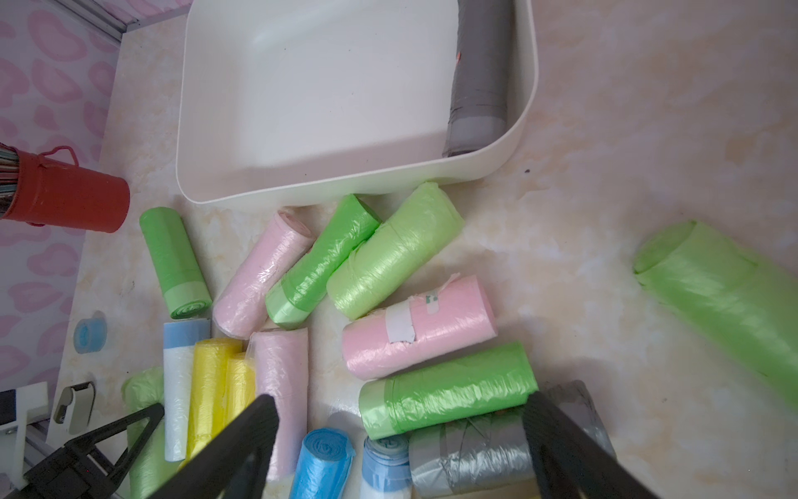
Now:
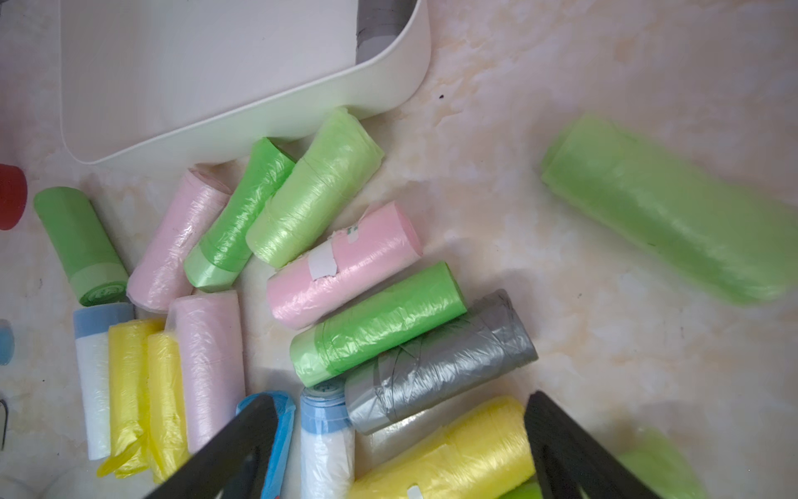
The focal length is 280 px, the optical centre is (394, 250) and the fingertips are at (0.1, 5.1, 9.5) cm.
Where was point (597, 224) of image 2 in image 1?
[692, 329]
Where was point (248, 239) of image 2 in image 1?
[329, 291]
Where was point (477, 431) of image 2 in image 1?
out of view
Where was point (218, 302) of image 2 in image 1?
[293, 340]
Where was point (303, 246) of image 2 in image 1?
[378, 302]
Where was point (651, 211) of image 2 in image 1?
[770, 344]
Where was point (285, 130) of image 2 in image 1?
[372, 190]
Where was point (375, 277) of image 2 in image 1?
[449, 347]
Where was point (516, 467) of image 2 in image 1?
out of view
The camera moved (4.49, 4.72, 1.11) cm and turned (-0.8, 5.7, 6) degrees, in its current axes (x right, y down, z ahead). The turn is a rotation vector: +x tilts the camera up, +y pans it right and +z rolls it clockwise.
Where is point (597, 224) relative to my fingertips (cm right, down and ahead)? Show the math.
Match in image 1: (692, 329)
Lens distortion: small, but non-square pixels can throw off triangulation
Estimated depth ≈ 21.4 cm
Right of the camera ≈ 15.5 cm
Down from the camera ≈ -1.8 cm
From the fingertips = (right, down, depth) − fingertips = (15.5, -1.8, 21.4) − (0.1, 5.1, 9.5) = (15.4, -6.9, 11.9) cm
Between the fingers? no
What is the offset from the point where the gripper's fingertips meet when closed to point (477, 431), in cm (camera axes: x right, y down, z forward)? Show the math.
Match in image 1: out of view, so can't triangulate
Estimated depth ≈ 19.2 cm
Right of the camera ≈ 5.7 cm
Down from the camera ≈ 11.6 cm
From the fingertips = (right, down, depth) − fingertips = (5.7, 11.6, 19.2) − (0.1, 5.1, 9.5) = (5.6, 6.5, 9.7) cm
Between the fingers? no
